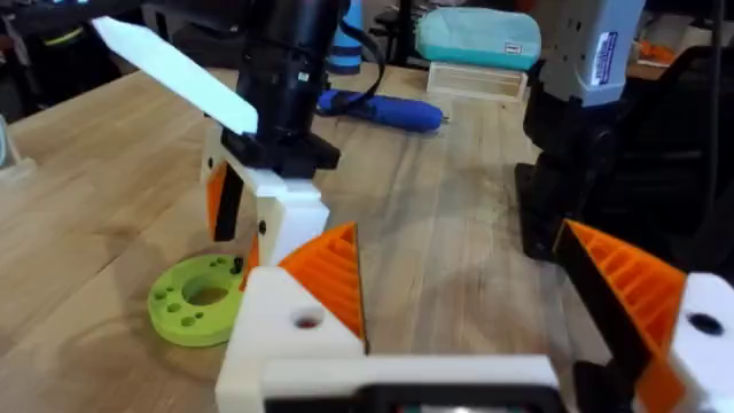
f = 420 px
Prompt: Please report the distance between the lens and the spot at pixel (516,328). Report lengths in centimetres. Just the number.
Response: 35.6

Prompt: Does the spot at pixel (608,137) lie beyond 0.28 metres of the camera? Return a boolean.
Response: true

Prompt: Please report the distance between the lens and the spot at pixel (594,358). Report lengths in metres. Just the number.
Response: 0.336

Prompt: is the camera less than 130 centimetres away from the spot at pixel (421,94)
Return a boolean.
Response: true

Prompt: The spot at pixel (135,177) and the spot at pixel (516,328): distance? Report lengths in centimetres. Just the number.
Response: 45.1

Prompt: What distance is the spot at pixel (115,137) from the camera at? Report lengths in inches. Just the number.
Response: 22.7

